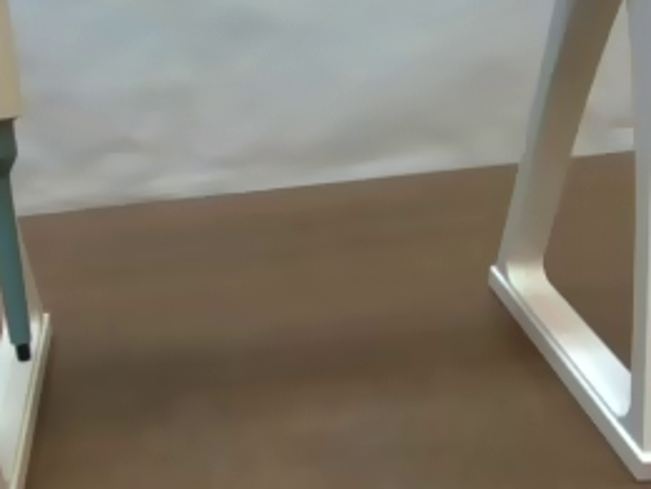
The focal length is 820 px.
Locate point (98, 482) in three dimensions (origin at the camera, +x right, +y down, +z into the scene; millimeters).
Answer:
(-100, 106, 350)

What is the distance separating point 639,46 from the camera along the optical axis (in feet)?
1.051

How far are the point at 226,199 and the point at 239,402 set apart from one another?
9.69 inches

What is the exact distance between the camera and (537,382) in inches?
16.41

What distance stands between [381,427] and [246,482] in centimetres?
7.1

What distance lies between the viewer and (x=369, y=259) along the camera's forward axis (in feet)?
1.738

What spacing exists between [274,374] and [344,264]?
122 mm

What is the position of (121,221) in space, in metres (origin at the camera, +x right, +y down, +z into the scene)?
(-0.149, -0.017, 0.587)

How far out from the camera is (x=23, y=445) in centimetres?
35.3

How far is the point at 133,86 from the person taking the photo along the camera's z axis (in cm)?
58.5

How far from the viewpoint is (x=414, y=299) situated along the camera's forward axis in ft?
1.594

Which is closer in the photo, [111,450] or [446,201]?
[111,450]

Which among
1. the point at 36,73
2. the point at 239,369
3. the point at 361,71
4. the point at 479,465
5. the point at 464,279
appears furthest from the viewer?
the point at 361,71

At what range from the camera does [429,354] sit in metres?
0.437

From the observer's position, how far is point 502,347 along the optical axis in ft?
1.455

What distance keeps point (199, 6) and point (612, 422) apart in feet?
1.250

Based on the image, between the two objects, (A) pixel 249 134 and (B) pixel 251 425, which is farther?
(A) pixel 249 134

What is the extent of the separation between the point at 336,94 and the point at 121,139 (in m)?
0.162

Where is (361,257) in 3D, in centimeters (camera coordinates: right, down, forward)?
(2.1, 0.8, 53.4)

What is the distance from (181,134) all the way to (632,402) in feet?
1.217

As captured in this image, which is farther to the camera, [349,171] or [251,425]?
[349,171]

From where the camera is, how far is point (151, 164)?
2.000 feet

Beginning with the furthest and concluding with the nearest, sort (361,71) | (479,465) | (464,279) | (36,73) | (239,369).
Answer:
(361,71) > (36,73) > (464,279) > (239,369) > (479,465)
